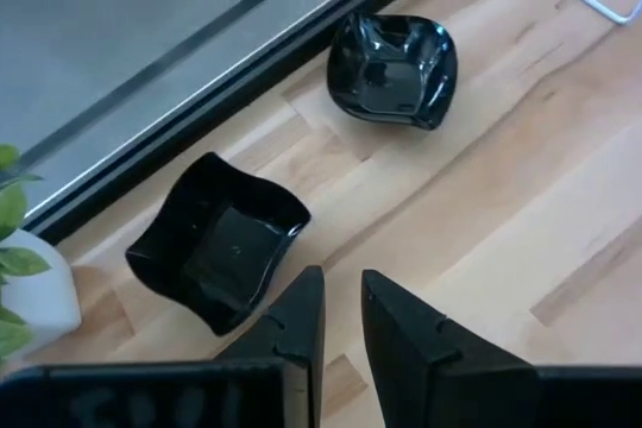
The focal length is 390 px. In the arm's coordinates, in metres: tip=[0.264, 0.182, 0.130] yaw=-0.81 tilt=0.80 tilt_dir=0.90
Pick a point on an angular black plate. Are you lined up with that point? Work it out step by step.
Angular black plate: at (205, 256)
Where the gripper would land if lowered straight down: (358, 343)
Error right in the image ≈ -0.098 m
Error up in the image ≈ 0.056 m
Image right, in the arm's axes = (cos(yaw), sin(yaw)) = (cos(-0.81), sin(-0.81)) = (0.689, -0.724)
Image up, in the arm's axes = (-sin(yaw), cos(yaw)) = (0.724, 0.689)
Move = error right × image right + error up × image up = -0.098 × (0.689, -0.724) + 0.056 × (0.724, 0.689) = (-0.027, 0.110) m
Target = tip + move = (0.264, 0.182) + (-0.027, 0.110) = (0.237, 0.292) m
Distance to move = √((-0.027)² + 0.110²) = 0.113 m
Lined up (within 0.02 m)? 0.113 ≥ 0.02, so no
